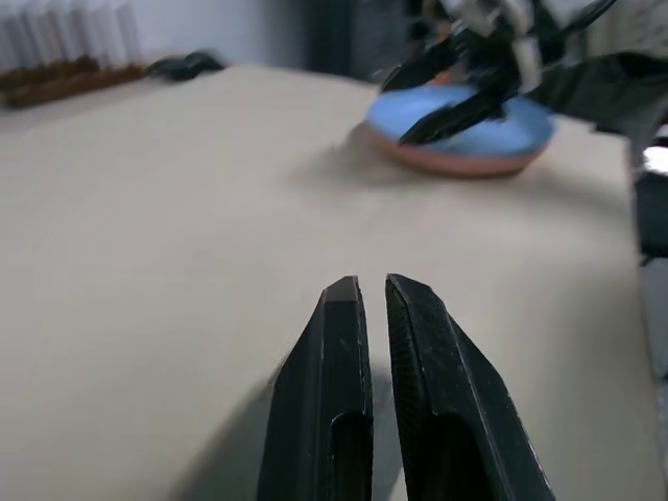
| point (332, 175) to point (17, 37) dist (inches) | 21.9 |
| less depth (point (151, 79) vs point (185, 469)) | point (185, 469) |
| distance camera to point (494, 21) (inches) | 11.8 |
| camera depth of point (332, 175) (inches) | 14.6 |
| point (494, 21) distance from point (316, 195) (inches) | 7.3 |
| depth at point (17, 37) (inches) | 22.9 |
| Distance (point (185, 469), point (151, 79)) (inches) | 25.2 |
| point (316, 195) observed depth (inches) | 13.5 |
